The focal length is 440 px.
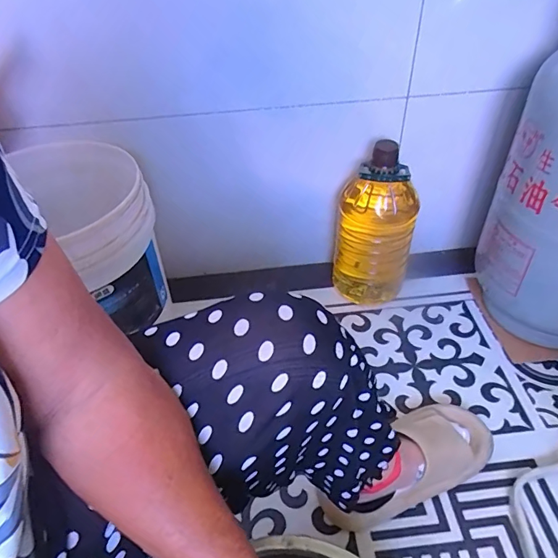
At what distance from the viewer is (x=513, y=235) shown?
74.8 cm

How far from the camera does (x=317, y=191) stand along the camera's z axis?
0.986 metres

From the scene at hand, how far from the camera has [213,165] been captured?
99.4 cm

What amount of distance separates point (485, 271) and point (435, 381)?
24.3cm

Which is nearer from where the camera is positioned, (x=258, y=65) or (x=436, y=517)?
(x=436, y=517)

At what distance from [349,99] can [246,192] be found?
1.124 ft

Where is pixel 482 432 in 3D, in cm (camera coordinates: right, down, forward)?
(34.0, 25.7, 74.1)

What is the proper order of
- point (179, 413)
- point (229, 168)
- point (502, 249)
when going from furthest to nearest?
point (229, 168) → point (502, 249) → point (179, 413)

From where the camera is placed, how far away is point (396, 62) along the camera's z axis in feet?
2.461

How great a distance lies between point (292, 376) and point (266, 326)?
0.045 meters

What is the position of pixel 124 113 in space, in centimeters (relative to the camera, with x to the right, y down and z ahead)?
(-33.8, -36.1, 96.9)

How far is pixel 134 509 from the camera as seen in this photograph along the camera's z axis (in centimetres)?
30.4

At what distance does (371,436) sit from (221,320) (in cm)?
24.4

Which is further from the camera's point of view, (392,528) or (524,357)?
(524,357)

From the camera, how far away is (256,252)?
3.710 ft

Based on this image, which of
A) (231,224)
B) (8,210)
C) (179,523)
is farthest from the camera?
(231,224)

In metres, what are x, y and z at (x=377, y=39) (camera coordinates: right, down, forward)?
(0.164, -0.400, 0.739)

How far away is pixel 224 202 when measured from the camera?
107.7cm

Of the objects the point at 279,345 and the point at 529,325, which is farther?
the point at 529,325

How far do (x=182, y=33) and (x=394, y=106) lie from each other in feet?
1.479

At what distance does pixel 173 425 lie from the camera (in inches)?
12.83

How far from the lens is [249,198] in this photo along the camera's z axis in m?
1.059

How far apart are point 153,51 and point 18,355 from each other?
85.0 centimetres
